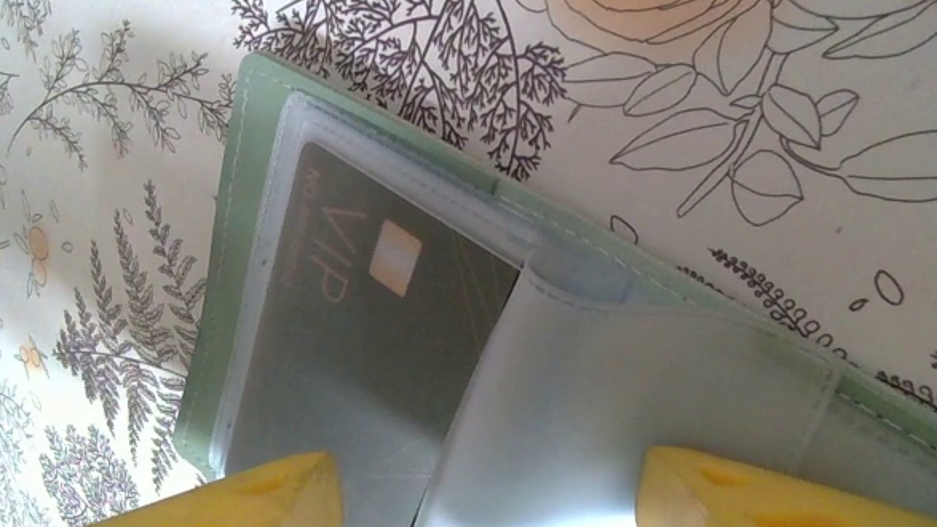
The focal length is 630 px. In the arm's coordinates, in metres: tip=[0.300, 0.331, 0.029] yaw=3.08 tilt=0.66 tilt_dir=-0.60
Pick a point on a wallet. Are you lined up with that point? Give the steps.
Wallet: at (235, 225)
Where the gripper would land if lowered vertically: (502, 472)
Offset right in the image ~ -0.071 m
Offset up in the image ~ 0.035 m
Image right, in the arm's axes = (cos(yaw), sin(yaw)) = (cos(3.08), sin(3.08)) = (-0.998, 0.062)
Image up, in the arm's axes = (-sin(yaw), cos(yaw)) = (-0.062, -0.998)
Move = offset right * image right + offset up * image up = -0.071 * (-0.998, 0.062) + 0.035 * (-0.062, -0.998) = (0.069, -0.039) m
Target = tip + move = (0.300, 0.331) + (0.069, -0.039) = (0.369, 0.292) m
Length of the move = sqrt(0.069**2 + (-0.039)**2) = 0.079 m
Lined up (within 0.02 m)? 0.079 >= 0.02, so no
